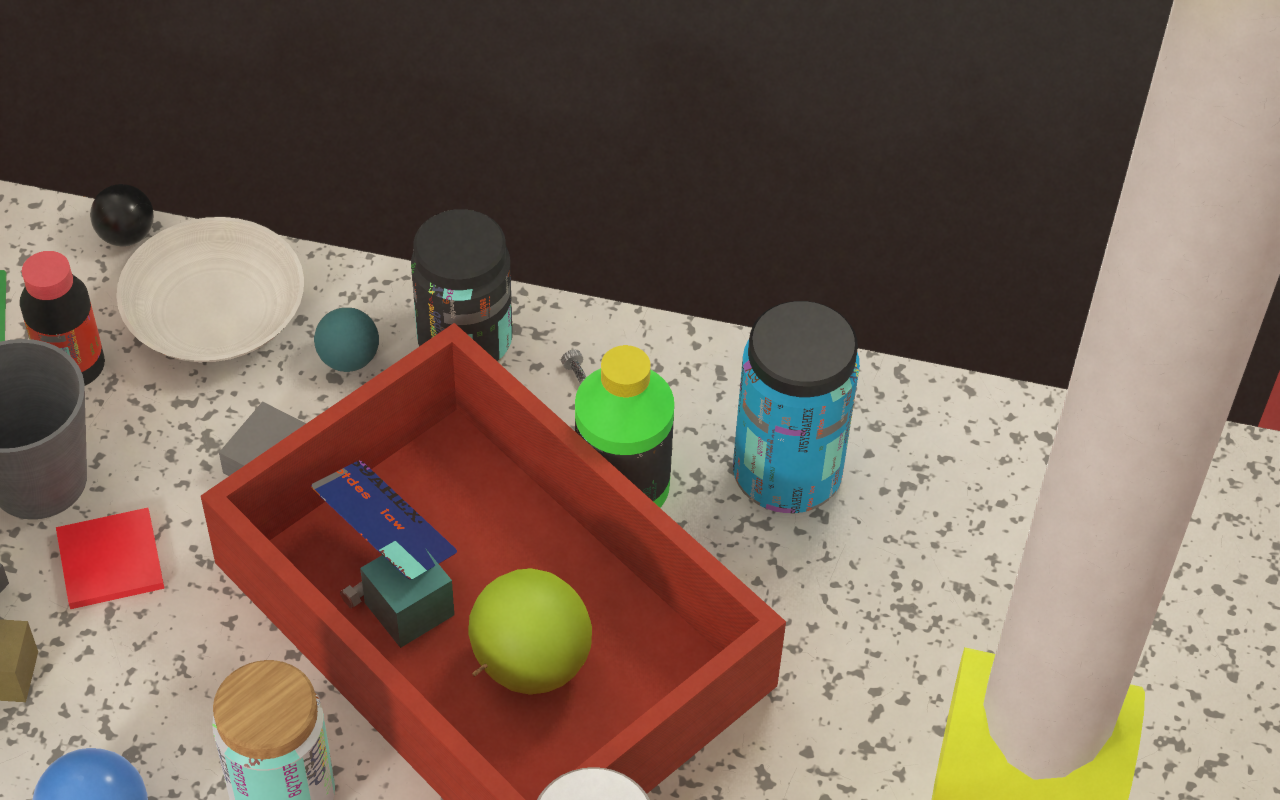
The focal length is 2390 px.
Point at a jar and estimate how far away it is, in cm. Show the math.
Position in the image: (795, 406)
Edges: (739, 398), (851, 415)
Size in pixels = √((851 - 739)² + (415 - 398)²) = 113 px
Real size ≈ 7.0 cm
Distance from the camera = focal length · real size / size in pixels = 2390 · 7.0 / 113 = 148.1 cm
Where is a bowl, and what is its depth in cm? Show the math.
Position in the image: (210, 289)
Edges: (117, 289), (303, 289)
Size in pixels = 303 - 117 = 186 px
Real size ≈ 12.4 cm
Distance from the camera = focal length · real size / size in pixels = 2390 · 12.4 / 186 = 159.3 cm
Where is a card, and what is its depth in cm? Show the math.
Position in the image: (384, 519)
Edges: (335, 473), (433, 565)
Size in pixels = √((433 - 335)² + (565 - 473)²) = 134 px
Real size ≈ 8.5 cm
Distance from the camera = focal length · real size / size in pixels = 2390 · 8.5 / 134 = 151.6 cm
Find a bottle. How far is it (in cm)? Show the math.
Position in the image: (61, 311)
Edges: (26, 328), (92, 310)
Size in pixels = √((92 - 26)² + (328 - 310)²) = 68 px
Real size ≈ 4.3 cm
Distance from the camera = focal length · real size / size in pixels = 2390 · 4.3 / 68 = 151.1 cm
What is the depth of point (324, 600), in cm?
139.9
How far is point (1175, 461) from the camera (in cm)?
96.6
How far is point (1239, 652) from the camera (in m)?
1.479
